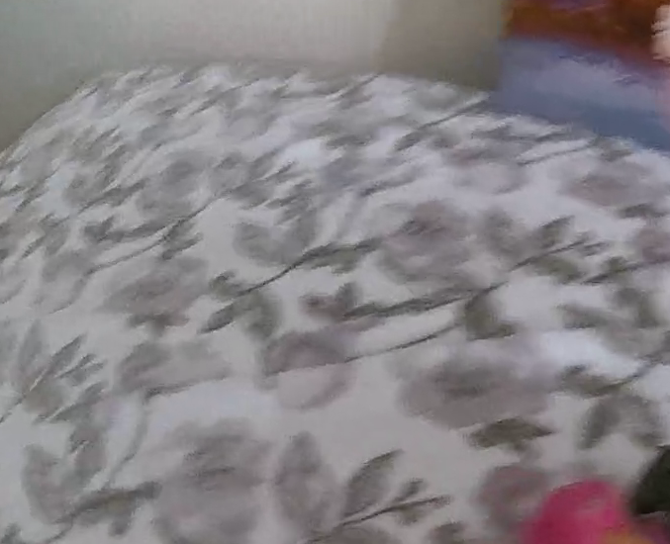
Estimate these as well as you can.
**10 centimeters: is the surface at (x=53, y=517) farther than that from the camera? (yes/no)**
Yes

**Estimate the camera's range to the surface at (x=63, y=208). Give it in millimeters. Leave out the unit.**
472

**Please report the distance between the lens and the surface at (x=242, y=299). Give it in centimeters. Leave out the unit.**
34.6

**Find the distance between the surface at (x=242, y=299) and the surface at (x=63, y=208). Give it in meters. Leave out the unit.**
0.228

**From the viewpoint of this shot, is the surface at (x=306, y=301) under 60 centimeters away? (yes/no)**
Yes

